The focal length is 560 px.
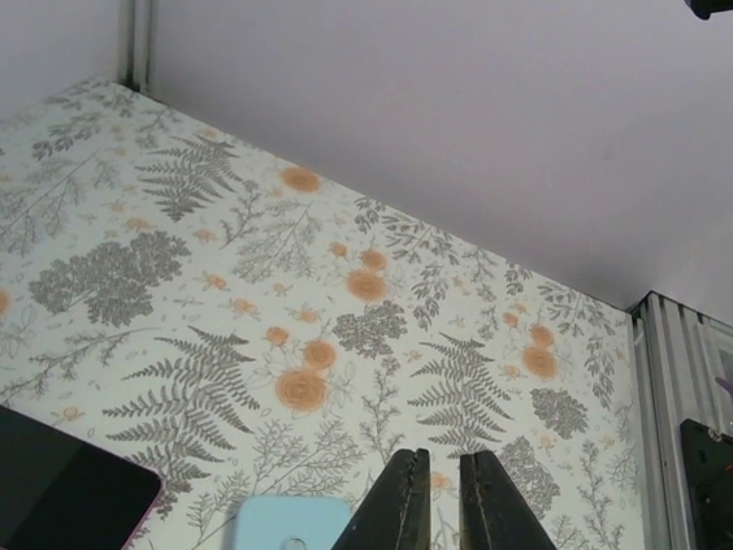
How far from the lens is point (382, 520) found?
0.067 meters

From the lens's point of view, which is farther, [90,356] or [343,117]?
[343,117]

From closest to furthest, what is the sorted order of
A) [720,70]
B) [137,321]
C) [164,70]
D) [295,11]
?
[137,321], [720,70], [295,11], [164,70]

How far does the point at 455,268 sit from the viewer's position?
25.20 inches

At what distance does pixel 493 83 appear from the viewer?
24.66 inches

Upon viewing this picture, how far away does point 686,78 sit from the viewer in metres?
0.559

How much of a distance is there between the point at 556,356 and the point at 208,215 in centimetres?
38.8

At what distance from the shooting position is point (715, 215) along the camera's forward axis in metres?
0.633

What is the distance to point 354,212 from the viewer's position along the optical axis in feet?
2.165

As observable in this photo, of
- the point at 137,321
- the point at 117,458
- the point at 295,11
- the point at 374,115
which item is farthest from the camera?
the point at 374,115

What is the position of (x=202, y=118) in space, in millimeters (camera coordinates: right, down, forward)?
(-212, -204, 768)

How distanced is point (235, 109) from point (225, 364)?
15.81 inches

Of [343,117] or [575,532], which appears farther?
[343,117]

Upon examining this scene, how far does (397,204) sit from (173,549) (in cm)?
50.2

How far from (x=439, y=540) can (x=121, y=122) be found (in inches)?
21.34

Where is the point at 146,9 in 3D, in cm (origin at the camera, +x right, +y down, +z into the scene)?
(-25.6, -31.1, 69.3)

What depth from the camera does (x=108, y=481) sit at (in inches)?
14.71

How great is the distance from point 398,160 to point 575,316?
293 mm

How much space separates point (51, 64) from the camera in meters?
0.629

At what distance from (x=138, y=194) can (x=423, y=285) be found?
29.7 cm

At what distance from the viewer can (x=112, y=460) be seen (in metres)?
0.383

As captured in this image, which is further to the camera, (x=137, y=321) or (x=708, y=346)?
(x=708, y=346)

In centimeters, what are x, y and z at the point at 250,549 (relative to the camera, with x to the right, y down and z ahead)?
(-7.2, 17.2, 36.1)
